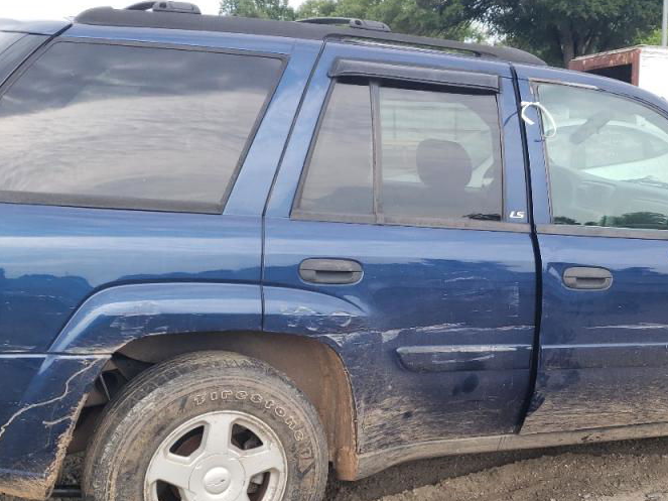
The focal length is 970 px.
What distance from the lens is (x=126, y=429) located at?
305cm

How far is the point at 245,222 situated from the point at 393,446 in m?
1.00

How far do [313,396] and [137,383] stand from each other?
2.21 feet

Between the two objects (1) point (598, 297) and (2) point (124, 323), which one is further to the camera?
(1) point (598, 297)

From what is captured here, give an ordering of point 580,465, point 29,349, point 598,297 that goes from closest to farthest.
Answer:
1. point 29,349
2. point 598,297
3. point 580,465

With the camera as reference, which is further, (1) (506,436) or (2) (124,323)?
(1) (506,436)

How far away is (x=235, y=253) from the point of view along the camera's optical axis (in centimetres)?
315

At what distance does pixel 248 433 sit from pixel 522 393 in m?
1.05

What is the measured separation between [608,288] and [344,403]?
3.59 feet

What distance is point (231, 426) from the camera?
3170 millimetres

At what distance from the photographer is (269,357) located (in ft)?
11.2

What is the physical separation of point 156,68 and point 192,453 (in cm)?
129

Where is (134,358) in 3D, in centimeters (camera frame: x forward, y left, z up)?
(323, 66, -36)

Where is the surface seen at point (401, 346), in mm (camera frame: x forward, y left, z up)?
(3346, -236, -335)

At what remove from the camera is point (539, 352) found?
3.54 metres

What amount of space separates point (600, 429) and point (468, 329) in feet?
2.76

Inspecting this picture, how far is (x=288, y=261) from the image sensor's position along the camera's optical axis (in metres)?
3.20

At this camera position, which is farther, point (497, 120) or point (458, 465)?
point (458, 465)

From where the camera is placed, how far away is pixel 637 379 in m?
3.75

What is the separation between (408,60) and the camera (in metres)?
3.58

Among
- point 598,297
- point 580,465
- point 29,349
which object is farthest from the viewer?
point 580,465

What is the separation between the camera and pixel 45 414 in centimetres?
302

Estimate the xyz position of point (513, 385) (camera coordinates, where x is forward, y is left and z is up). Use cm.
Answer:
(355, -67, -50)
